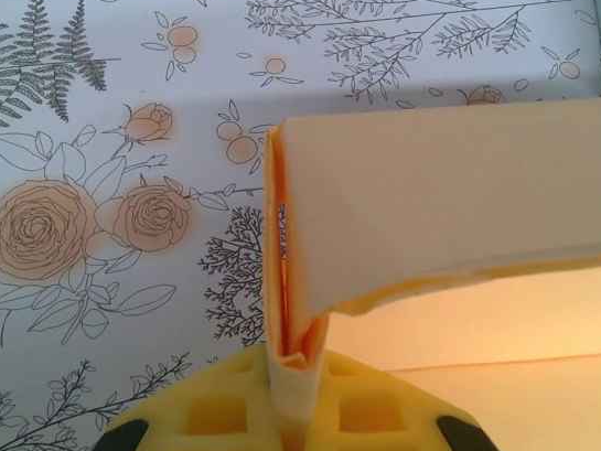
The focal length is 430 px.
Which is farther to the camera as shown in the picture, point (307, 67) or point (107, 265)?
point (307, 67)

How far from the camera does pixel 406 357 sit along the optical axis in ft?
0.449

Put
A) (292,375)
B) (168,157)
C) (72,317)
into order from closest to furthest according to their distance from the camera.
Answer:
(292,375) → (72,317) → (168,157)

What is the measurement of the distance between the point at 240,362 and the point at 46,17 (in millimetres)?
182

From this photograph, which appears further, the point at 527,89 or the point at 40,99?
the point at 527,89

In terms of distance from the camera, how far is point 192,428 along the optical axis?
0.067 meters

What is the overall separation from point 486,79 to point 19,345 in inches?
8.29

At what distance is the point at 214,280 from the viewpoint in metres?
0.153

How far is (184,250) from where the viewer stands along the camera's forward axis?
0.509 feet

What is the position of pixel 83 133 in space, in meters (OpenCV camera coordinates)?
(-0.086, -0.036, 0.165)

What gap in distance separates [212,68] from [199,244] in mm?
77

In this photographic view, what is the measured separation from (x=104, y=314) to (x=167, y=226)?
0.037 meters

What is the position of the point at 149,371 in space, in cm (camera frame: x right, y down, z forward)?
(-5.0, 4.8, 14.2)

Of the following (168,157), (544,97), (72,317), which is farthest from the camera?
(544,97)

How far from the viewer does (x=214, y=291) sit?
15.2 cm

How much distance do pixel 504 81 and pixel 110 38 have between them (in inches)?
6.81

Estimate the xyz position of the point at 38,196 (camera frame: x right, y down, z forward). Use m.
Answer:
(-0.099, -0.011, 0.156)

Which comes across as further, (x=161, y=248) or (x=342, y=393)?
(x=161, y=248)

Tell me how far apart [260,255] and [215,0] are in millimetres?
121

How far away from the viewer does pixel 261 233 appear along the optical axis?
159 millimetres

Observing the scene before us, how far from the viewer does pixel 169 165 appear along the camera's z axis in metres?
0.164

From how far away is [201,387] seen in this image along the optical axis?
73 mm

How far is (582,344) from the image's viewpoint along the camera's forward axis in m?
0.138
